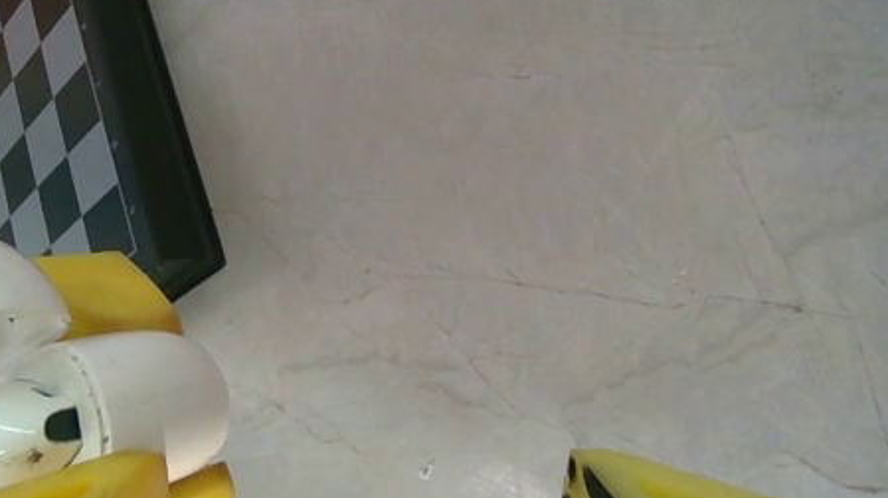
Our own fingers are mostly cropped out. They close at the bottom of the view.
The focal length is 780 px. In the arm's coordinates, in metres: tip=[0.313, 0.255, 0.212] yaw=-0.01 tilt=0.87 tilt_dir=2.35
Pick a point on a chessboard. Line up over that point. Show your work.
Chessboard: at (72, 125)
Spot straight below the gripper: (762, 358)
Gap right in the image ≈ -0.344 m
Gap up in the image ≈ 0.118 m
Image right, in the arm's axes = (cos(yaw), sin(yaw)) = (cos(-0.01), sin(-0.01)) = (1.000, -0.010)
Image up, in the arm's axes = (-sin(yaw), cos(yaw)) = (0.010, 1.000)
Move = gap right × image right + gap up × image up = -0.344 × (1.000, -0.010) + 0.118 × (0.010, 1.000) = (-0.343, 0.121) m
New position = tip + move = (0.313, 0.255) + (-0.343, 0.121) = (-0.030, 0.376) m
Distance to move = √((-0.343)² + 0.121²) = 0.364 m
Lined up already (within 0.02 m)? 0.364 ≥ 0.02, so no
